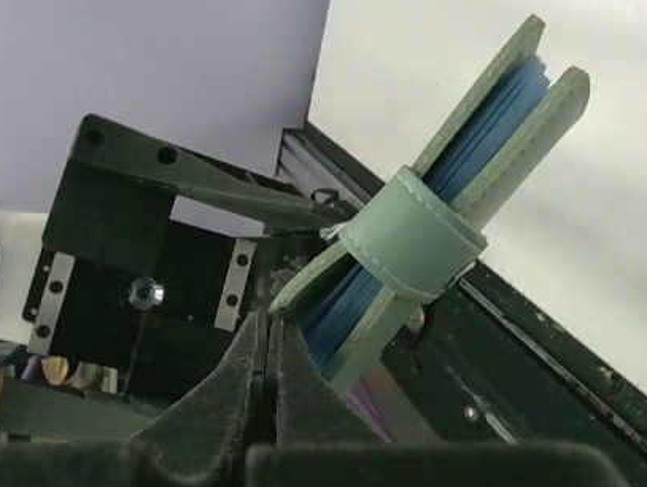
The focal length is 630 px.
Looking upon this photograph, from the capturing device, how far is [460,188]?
5.26 inches

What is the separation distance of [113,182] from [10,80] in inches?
20.26

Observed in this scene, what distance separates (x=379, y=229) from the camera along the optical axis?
0.133m

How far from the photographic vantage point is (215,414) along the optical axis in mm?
85

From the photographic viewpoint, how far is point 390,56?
23.94 inches

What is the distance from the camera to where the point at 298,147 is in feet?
2.660

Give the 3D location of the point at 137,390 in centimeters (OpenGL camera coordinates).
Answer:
(-7.9, -6.3, -26.3)

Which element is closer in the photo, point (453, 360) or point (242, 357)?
point (242, 357)

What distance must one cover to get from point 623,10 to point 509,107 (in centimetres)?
30.3

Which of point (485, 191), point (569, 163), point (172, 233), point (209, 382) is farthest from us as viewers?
point (569, 163)

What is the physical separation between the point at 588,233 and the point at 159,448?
0.380m

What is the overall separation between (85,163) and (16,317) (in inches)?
2.85

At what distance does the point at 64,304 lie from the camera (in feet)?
0.874

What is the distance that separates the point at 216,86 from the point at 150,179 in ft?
1.802

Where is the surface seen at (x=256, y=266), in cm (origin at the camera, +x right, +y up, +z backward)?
(-3.2, -1.1, -29.6)

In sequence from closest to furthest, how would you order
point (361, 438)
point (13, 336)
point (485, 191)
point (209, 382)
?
point (361, 438), point (209, 382), point (485, 191), point (13, 336)

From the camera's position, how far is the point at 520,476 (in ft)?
0.108

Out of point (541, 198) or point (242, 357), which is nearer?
point (242, 357)

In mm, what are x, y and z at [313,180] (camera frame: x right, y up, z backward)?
(-12, 77, -768)

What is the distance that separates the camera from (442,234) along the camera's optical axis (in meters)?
0.130

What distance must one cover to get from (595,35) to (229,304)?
0.284 m

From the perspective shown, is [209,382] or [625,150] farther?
[625,150]

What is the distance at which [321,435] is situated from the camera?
7.8 centimetres
